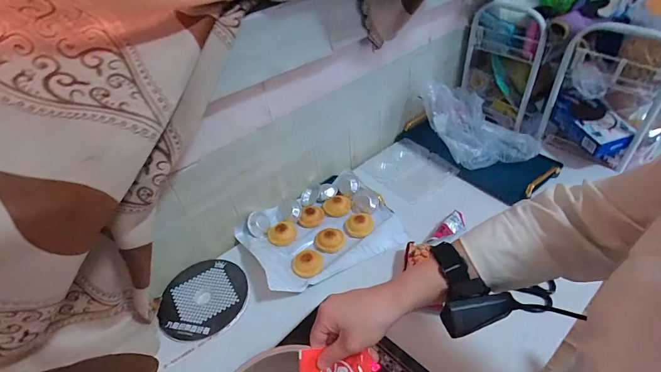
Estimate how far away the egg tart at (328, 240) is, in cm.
79.9
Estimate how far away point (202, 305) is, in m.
0.723
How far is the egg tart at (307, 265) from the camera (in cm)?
76.0
